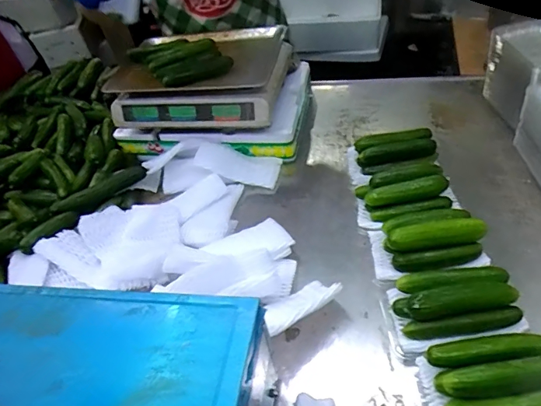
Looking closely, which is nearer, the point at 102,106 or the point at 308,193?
the point at 308,193

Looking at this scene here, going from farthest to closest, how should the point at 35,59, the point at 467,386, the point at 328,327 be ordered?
the point at 35,59 > the point at 328,327 > the point at 467,386

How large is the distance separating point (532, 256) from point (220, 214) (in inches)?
19.90

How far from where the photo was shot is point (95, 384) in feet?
1.381

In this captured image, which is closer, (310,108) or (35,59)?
(310,108)

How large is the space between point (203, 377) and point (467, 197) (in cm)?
54.7

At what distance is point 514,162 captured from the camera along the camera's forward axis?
0.781 m

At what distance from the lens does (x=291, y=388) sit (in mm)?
582

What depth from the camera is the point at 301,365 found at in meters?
0.602

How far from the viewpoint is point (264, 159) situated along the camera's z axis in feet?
2.886

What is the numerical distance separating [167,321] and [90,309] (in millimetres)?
95

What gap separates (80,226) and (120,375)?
407mm

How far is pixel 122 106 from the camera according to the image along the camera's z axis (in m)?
0.827

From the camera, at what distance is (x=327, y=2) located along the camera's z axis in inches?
67.35

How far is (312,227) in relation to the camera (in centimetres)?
76.3

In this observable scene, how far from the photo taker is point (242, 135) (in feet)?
2.847

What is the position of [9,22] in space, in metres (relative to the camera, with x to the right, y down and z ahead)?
(-0.682, -0.471, 1.158)

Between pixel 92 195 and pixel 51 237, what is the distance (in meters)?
0.113

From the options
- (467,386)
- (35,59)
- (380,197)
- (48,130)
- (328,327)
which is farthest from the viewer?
(35,59)

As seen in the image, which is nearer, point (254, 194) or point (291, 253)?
point (291, 253)

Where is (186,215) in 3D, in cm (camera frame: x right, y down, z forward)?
(-14.6, 2.2, 77.3)

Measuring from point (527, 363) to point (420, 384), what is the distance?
12.1cm

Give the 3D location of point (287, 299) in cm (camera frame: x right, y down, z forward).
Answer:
(2.4, 13.7, 62.7)
